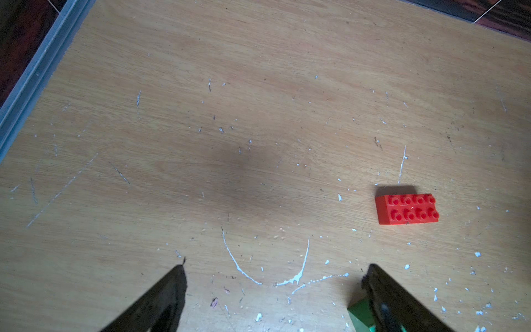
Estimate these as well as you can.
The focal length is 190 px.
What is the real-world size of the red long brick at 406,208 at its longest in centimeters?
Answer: About 6.9 cm
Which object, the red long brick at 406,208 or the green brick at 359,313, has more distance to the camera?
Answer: The red long brick
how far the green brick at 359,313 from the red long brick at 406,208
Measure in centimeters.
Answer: About 12.1 cm
